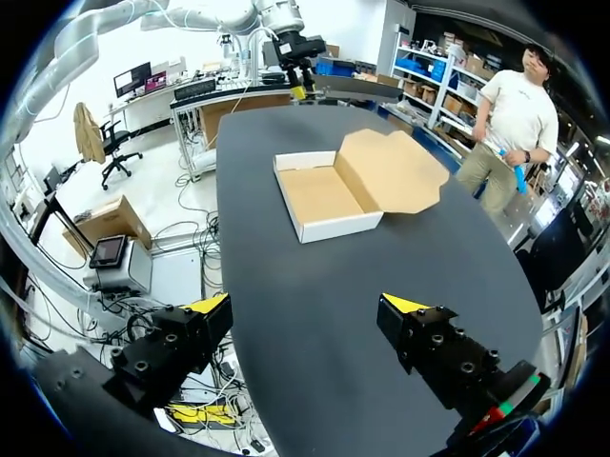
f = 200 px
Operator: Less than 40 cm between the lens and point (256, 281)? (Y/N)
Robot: Y
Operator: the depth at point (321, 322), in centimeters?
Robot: ~23.6 cm
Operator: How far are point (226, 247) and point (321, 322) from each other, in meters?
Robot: ~0.179 m
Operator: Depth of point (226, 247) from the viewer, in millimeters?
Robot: ~293 mm
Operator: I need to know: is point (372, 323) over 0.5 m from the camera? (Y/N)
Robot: N
